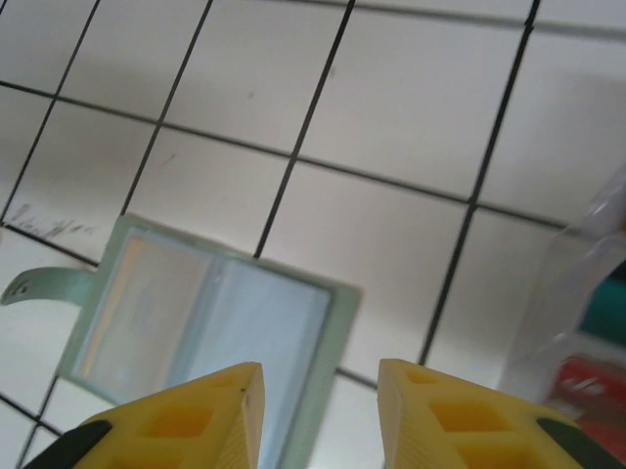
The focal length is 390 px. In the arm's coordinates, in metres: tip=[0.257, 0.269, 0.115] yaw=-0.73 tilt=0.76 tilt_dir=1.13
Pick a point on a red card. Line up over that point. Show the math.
Red card: at (587, 382)
Spot straight below the gripper: (375, 358)
Error right in the picture ≈ 0.075 m
Error up in the picture ≈ -0.006 m
Picture right, in the arm's axes = (cos(yaw), sin(yaw)) = (cos(-0.73), sin(-0.73)) = (0.745, -0.667)
Picture up, in the arm's axes = (-sin(yaw), cos(yaw)) = (0.667, 0.745)
Move = error right × picture right + error up × picture up = 0.075 × (0.745, -0.667) + (-0.006) × (0.667, 0.745) = (0.052, -0.054) m
Target = tip + move = (0.257, 0.269) + (0.052, -0.054) = (0.309, 0.215) m
Distance to move = √(0.052² + (-0.054)²) = 0.075 m
Lined up before the move (within 0.02 m)? 0.075 ≥ 0.02, so no
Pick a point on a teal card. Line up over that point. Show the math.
Teal card: at (608, 315)
Spot straight below the gripper: (375, 358)
Error right in the picture ≈ 0.082 m
Error up in the picture ≈ 0.016 m
Picture right, in the arm's axes = (cos(yaw), sin(yaw)) = (cos(-0.73), sin(-0.73)) = (0.745, -0.667)
Picture up, in the arm's axes = (-sin(yaw), cos(yaw)) = (0.667, 0.745)
Move = error right × picture right + error up × picture up = 0.082 × (0.745, -0.667) + 0.016 × (0.667, 0.745) = (0.072, -0.043) m
Target = tip + move = (0.257, 0.269) + (0.072, -0.043) = (0.329, 0.226) m
Distance to move = √(0.072² + (-0.043)²) = 0.084 m
Lined up before the move (within 0.02 m)? 0.084 ≥ 0.02, so no
